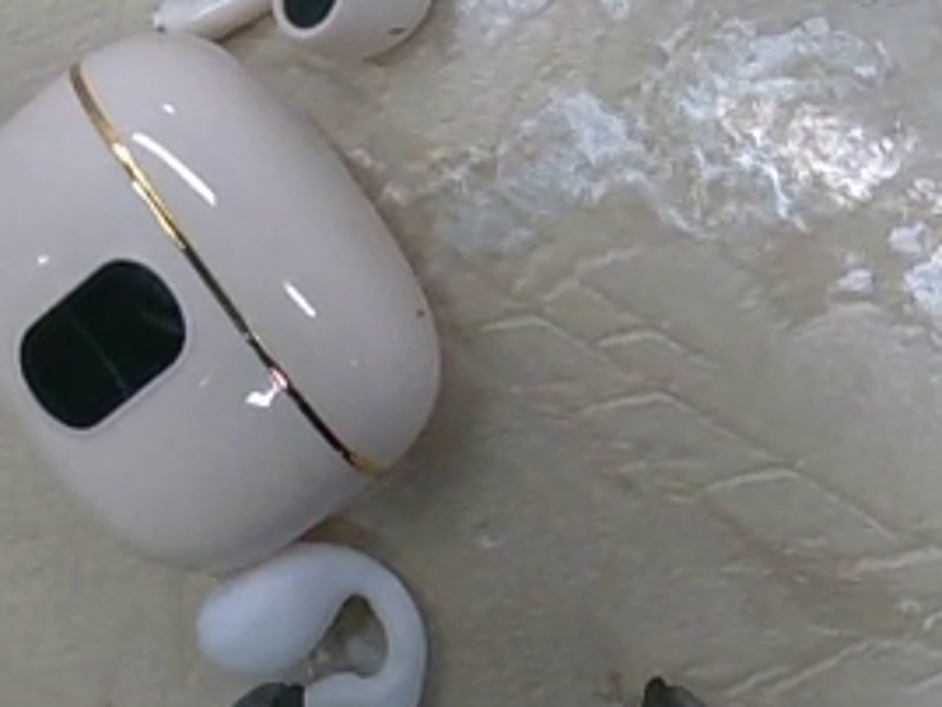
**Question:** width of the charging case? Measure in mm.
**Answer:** 42

